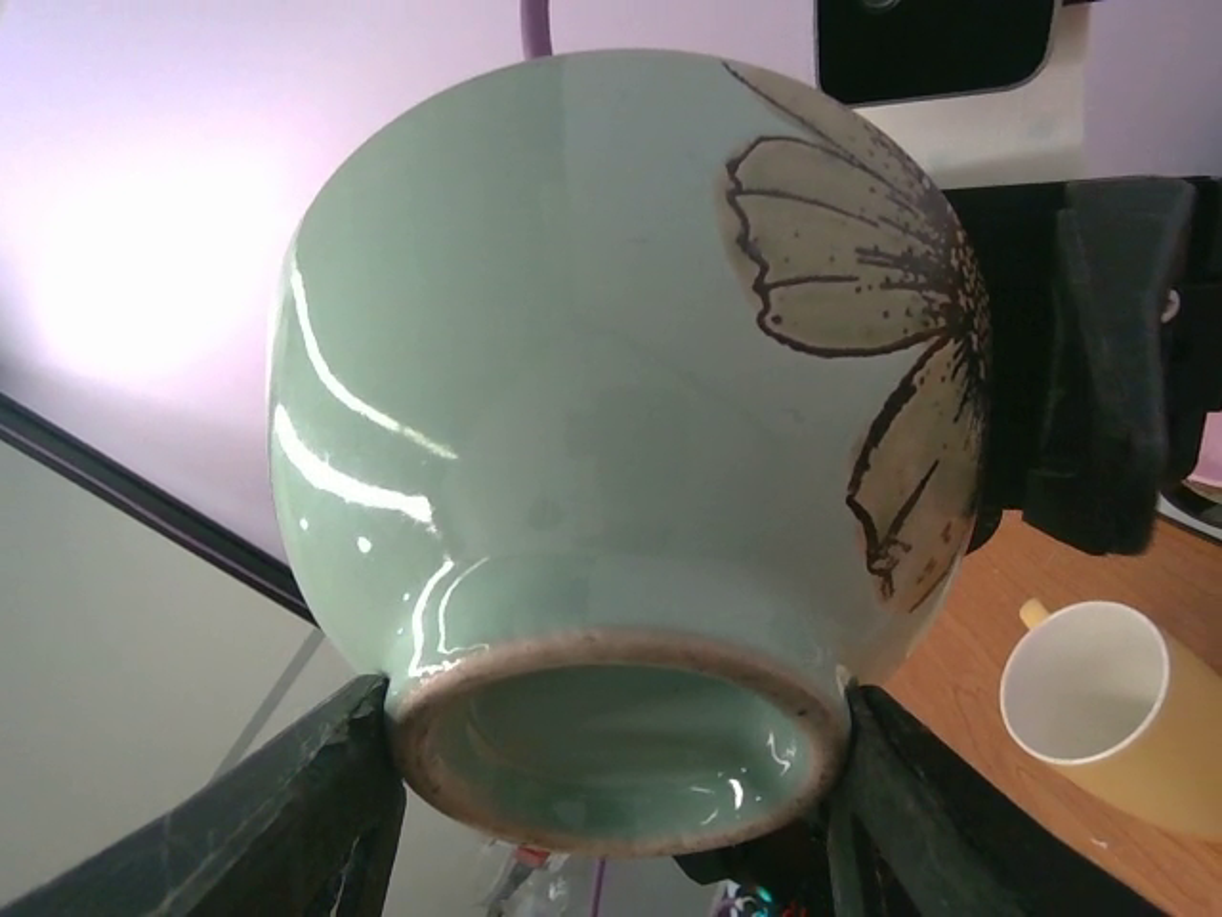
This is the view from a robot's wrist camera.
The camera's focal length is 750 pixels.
> Quick one: depth of the bowl?
[1] 4.5 cm
[2] 7.8 cm
[3] 2.6 cm
[2]
> Planning a pinch grasp: is the bowl narrower than the 4 cm finger gap?
[1] Yes
[2] No
[2]
